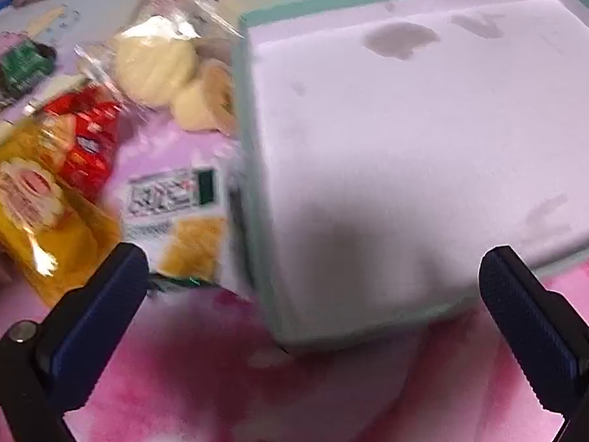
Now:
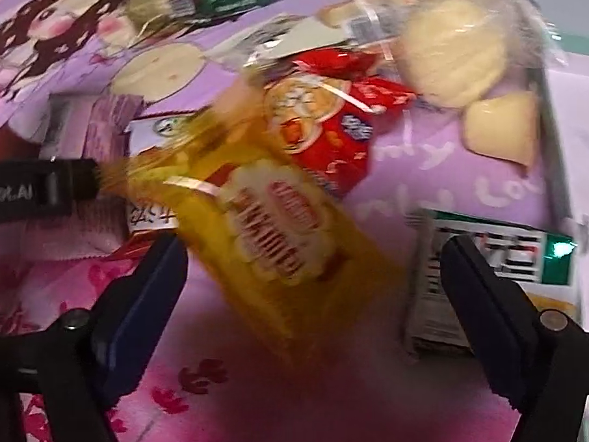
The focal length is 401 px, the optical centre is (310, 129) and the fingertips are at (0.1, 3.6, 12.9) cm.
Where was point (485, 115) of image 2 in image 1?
[182, 101]
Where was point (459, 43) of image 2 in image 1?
[144, 54]
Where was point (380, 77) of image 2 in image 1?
[102, 101]
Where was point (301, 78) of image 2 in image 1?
[47, 122]
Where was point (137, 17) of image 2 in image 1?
out of view
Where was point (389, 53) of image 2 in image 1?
[109, 80]
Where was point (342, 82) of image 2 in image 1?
[70, 115]
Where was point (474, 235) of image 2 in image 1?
[152, 188]
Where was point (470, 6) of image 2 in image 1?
[150, 23]
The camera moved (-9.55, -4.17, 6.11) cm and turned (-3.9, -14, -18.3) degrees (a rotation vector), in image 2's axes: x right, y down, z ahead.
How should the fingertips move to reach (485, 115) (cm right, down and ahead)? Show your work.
Same point in image 1: (182, 101)
Lens distortion: too large to triangulate
Depth ≈ 18.7 cm
Right of the camera ≈ 8.8 cm
Down from the camera ≈ -0.7 cm
Offset = (right, down, depth) − fingertips = (8.8, -0.7, 18.7) − (0.1, 3.6, 12.9) = (8.7, -4.3, 5.8) cm
Is that point where the fingertips would close? no
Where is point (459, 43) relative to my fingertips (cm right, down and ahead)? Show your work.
Same point in image 1: (144, 54)
Lens distortion: too large to triangulate
Depth ≈ 18.3 cm
Right of the camera ≈ 7.3 cm
Down from the camera ≈ -4.2 cm
Offset = (right, down, depth) − fingertips = (7.3, -4.2, 18.3) − (0.1, 3.6, 12.9) = (7.2, -7.8, 5.4) cm
Is that point where the fingertips would close? no
